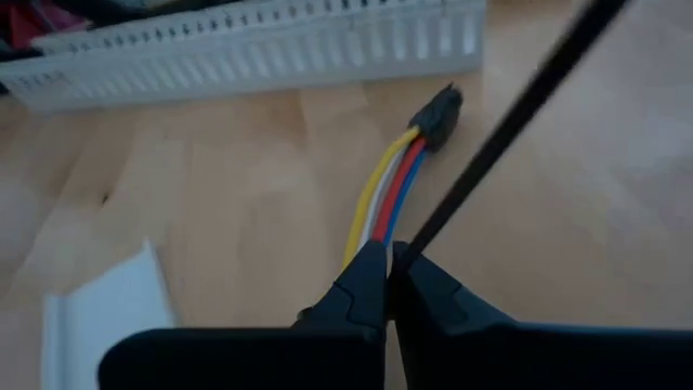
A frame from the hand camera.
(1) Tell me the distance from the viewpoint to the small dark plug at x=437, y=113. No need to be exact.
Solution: In camera coordinates, the small dark plug at x=437, y=113 has a depth of 181 mm.
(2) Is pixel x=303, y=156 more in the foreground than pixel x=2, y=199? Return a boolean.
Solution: true
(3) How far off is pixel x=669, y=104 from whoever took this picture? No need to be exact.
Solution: From the viewpoint of this photo, pixel x=669, y=104 is 175 mm away.
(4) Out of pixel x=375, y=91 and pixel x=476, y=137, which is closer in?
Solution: Looking at pixel x=375, y=91 and pixel x=476, y=137, what sits nearer the lens is pixel x=476, y=137.
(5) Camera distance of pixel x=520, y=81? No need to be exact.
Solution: From the viewpoint of this photo, pixel x=520, y=81 is 212 mm away.
